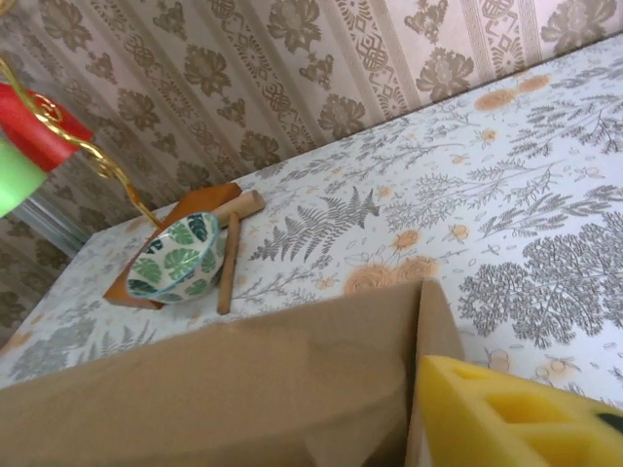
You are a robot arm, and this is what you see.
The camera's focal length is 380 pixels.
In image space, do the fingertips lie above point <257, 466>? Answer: Yes.
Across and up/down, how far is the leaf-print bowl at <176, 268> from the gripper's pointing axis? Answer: Left: 16.7 cm, then down: 16.3 cm.
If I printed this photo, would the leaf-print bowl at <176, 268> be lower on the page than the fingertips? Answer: No.
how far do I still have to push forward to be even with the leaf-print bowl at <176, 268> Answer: ~33.4 cm.
